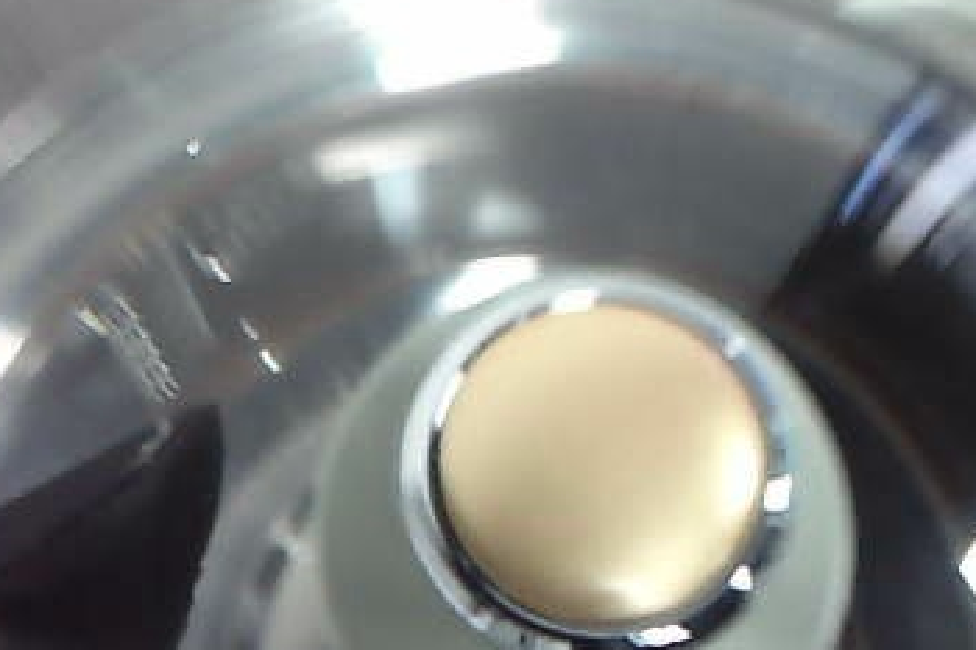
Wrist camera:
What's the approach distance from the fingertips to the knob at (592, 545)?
Looks like 0.8 centimetres.
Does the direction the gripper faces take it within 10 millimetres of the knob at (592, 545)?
no
